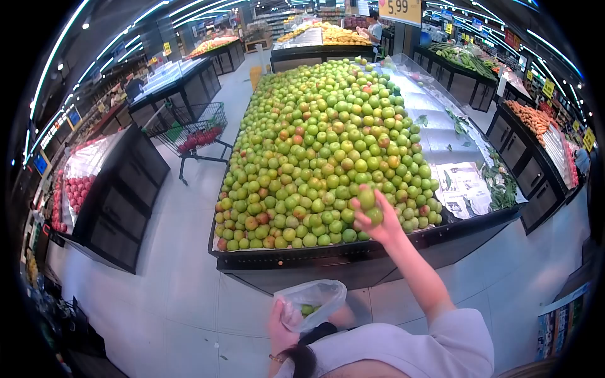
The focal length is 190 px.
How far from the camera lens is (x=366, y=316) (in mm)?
1132

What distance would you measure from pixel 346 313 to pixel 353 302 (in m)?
0.09

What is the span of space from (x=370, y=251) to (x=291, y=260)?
0.895ft

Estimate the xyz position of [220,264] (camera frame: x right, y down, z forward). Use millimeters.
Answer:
(-315, 257, 639)

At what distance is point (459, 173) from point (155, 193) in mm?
2759

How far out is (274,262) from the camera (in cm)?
64.1

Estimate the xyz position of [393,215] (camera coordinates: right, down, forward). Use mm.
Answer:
(177, 40, 363)

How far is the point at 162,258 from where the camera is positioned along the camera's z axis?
1.39m

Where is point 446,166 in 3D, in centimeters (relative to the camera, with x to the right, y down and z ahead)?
(60.0, -12.3, 66.2)

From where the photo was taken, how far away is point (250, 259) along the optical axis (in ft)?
2.06

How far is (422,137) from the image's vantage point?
0.71m

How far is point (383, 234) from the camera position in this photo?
0.38 m

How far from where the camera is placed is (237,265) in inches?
25.28

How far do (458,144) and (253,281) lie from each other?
1223mm

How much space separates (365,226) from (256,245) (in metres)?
0.35

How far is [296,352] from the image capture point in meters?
0.23

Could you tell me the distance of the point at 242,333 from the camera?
1118 millimetres

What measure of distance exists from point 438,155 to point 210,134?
174.7 centimetres
